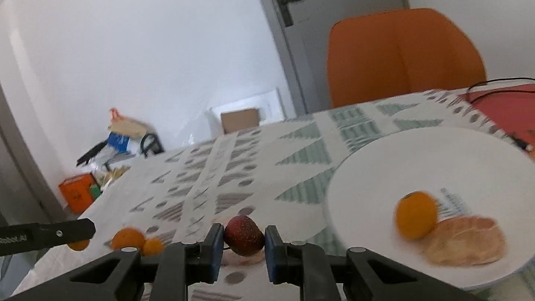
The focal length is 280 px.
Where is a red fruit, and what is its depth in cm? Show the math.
Pixel: (243, 236)
Opposite edges: (229, 246), (256, 226)
Span in the image = sqrt((256 - 229)^2 + (246 - 226)^2) = 34 px
Actual span: about 1.6 cm
Distance from the camera = focal length * actual span / span in the image = 280 * 1.6 / 34 = 13.2 cm
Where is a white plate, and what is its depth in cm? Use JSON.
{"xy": [484, 176], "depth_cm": 19.2}
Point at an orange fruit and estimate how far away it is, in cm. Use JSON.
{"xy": [416, 213], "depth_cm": 17.6}
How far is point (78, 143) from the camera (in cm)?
214.7
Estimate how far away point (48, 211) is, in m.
2.338
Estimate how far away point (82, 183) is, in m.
2.136
